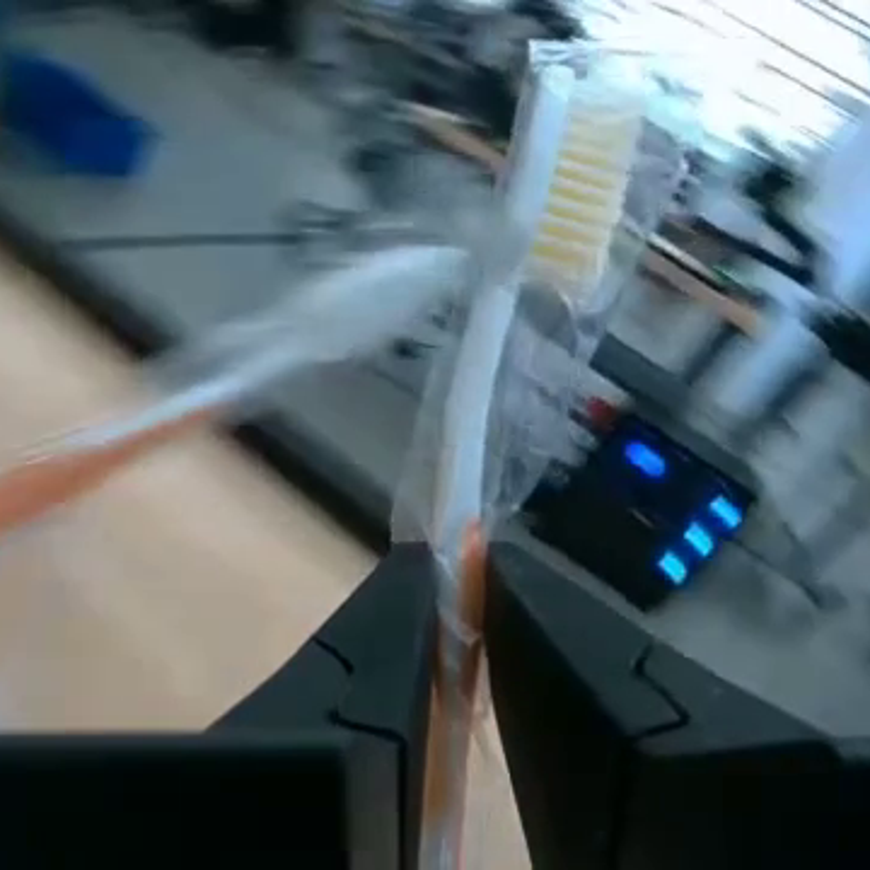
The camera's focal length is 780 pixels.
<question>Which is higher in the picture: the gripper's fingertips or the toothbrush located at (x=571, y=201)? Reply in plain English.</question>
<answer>In the picture, the toothbrush located at (x=571, y=201) appears higher than the gripper's fingertips.</answer>
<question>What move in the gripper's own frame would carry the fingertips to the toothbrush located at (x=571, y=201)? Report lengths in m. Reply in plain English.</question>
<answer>0.020m right, 0.048m up and 0.033m forward to get there.</answer>
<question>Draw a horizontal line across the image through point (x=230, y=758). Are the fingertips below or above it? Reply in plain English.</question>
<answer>The fingertips appear above point (x=230, y=758) in the image.</answer>
